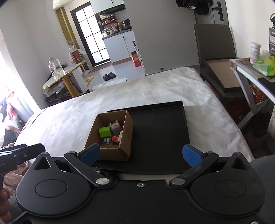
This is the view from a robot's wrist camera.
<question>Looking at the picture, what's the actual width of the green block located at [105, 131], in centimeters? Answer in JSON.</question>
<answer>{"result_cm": 5.6}</answer>
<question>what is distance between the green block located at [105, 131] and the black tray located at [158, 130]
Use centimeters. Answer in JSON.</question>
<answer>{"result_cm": 23.3}</answer>
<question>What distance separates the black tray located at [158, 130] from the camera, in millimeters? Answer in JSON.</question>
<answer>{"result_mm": 547}</answer>
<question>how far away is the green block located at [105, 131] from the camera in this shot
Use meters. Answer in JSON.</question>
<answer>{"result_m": 0.541}</answer>
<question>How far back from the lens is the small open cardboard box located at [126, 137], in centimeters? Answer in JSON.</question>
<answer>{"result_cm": 48.0}</answer>
